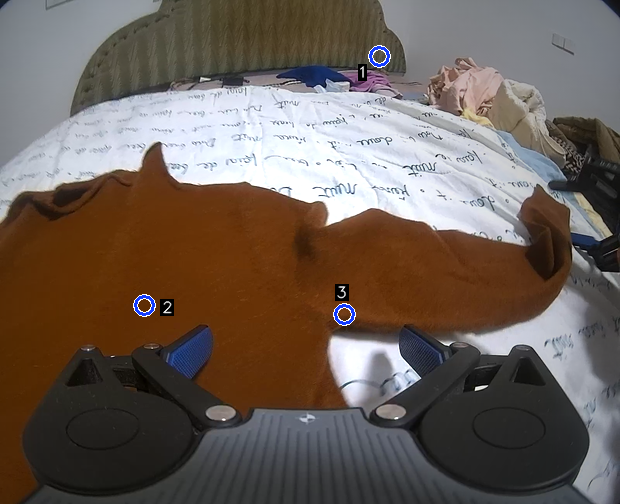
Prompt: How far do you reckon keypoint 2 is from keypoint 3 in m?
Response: approx. 0.120 metres

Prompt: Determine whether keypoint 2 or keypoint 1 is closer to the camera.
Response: keypoint 2

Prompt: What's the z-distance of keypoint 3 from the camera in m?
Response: approx. 0.162 metres

